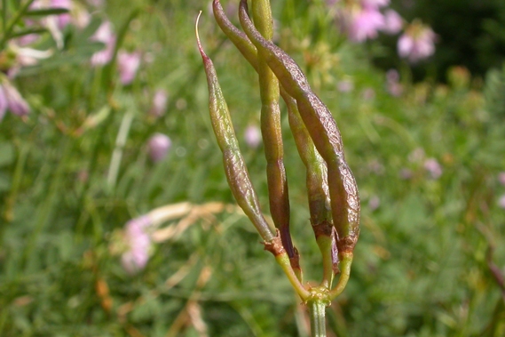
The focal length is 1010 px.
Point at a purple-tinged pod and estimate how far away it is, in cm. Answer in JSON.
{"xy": [232, 149], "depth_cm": 14.2}
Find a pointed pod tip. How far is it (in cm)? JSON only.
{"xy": [198, 37], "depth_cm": 14.5}
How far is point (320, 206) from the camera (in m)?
0.142
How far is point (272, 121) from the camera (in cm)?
14.2
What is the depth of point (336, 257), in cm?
14.3
